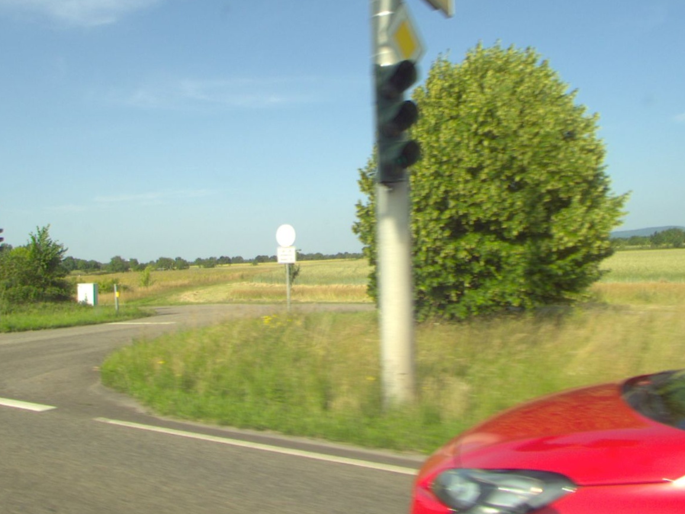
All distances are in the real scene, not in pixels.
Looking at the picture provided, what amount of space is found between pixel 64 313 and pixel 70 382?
1542 centimetres

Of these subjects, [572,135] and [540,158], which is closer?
[540,158]

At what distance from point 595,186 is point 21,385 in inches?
542

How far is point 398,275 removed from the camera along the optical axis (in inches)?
245

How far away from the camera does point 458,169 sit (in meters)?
13.8

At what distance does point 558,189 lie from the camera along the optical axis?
1389 centimetres

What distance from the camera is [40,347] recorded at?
1253 centimetres

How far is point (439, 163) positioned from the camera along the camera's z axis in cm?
1448

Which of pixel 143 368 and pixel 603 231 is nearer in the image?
pixel 143 368

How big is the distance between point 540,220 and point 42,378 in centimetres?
1077

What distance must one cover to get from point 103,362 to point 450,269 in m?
8.00

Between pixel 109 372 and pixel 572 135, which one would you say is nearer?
pixel 109 372

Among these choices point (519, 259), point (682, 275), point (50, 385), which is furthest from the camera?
point (682, 275)

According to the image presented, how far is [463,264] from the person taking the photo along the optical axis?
48.5ft

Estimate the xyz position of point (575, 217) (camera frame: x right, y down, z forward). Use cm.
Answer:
(512, -84, 1357)

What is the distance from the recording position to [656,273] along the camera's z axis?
142 feet

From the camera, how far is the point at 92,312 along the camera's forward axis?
22548mm

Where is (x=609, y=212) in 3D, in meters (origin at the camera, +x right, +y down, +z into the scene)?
(6.16, -0.98, 14.36)

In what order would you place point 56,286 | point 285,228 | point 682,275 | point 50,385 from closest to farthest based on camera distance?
point 50,385
point 285,228
point 56,286
point 682,275

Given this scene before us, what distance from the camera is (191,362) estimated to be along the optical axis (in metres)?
8.09

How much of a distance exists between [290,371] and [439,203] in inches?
305

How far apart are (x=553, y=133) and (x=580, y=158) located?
85cm

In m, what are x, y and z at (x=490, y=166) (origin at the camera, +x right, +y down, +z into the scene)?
(3.28, -1.96, 13.57)
